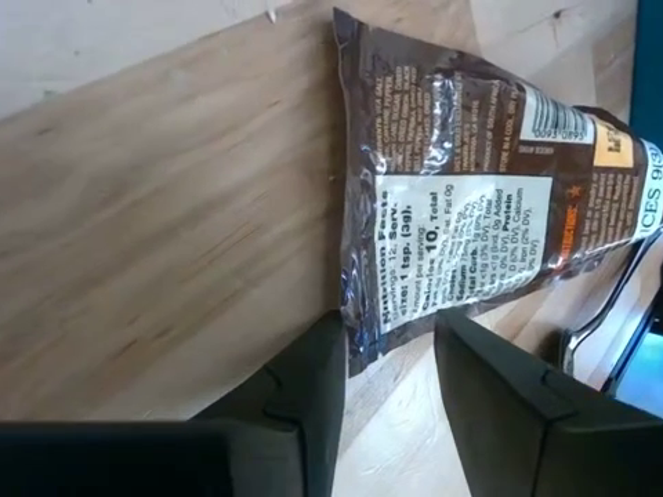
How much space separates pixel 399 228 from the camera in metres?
0.12

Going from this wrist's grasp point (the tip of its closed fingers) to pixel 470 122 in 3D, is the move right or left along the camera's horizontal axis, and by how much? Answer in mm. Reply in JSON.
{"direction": "right", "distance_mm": 22}

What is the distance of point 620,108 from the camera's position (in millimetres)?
199

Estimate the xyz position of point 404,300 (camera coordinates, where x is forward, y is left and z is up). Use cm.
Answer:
(12.4, -2.0, -1.4)

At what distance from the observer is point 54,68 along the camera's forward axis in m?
0.07

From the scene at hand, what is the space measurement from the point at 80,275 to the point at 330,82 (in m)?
0.06

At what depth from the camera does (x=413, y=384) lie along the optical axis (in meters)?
0.14

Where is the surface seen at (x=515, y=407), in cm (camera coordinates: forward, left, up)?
(6.4, -2.7, -2.4)

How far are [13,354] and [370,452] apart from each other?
0.09 m

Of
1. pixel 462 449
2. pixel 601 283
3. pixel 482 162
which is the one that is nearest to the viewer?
pixel 462 449

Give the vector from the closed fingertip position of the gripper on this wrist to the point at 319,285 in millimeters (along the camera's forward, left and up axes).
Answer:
(-3, 19, 12)

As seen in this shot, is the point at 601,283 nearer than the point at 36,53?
No

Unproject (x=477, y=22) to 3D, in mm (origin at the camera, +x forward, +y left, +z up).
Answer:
(126, -42, 65)

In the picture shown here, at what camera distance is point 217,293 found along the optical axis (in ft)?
0.30

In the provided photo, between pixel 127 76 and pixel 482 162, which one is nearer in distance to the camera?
pixel 127 76

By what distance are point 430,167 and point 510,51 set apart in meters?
0.05

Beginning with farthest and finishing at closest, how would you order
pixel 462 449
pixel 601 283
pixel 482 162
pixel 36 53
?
pixel 601 283 → pixel 482 162 → pixel 462 449 → pixel 36 53

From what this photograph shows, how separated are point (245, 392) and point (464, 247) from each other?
0.09m

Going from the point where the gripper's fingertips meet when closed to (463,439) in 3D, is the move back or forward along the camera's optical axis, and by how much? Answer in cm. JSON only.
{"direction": "back", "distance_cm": 2.2}

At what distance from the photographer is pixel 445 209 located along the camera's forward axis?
4.85 inches

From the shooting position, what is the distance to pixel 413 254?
0.401 feet

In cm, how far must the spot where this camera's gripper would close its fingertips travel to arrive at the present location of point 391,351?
2.0

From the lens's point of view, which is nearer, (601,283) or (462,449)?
(462,449)

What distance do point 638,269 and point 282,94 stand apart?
25.2 cm

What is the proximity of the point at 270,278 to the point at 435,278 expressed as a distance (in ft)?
0.18

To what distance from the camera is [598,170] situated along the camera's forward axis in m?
0.13

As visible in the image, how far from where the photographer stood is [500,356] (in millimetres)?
77
